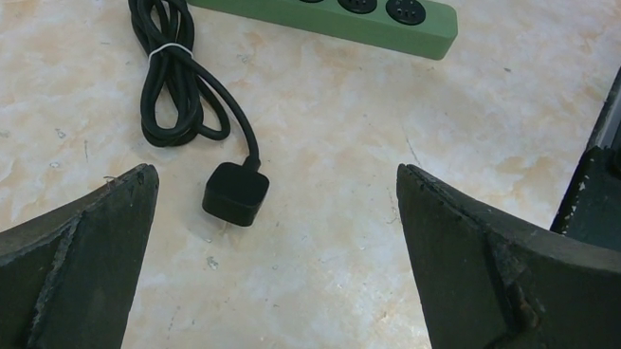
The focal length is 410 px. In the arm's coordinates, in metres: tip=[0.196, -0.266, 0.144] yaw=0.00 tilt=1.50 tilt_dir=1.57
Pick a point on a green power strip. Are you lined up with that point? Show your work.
Green power strip: pixel (391, 21)
Spot straight below the gripper: (256, 276)
Gap right in the picture ≈ 0.109 m
Gap up in the picture ≈ 0.212 m
Picture right, in the arm's axes = (cos(yaw), sin(yaw)) = (cos(0.00), sin(0.00)) = (1.000, 0.000)
Picture up, in the arm's axes = (-sin(yaw), cos(yaw)) = (0.000, 1.000)
Move = gap right × picture right + gap up × picture up = 0.109 × (1.000, 0.000) + 0.212 × (0.000, 1.000) = (0.109, 0.212) m
New position = tip + move = (0.196, -0.266) + (0.109, 0.212) = (0.305, -0.054) m
Distance to move = √(0.109² + 0.212²) = 0.238 m
Lined up (within 0.02 m)? 0.238 ≥ 0.02, so no
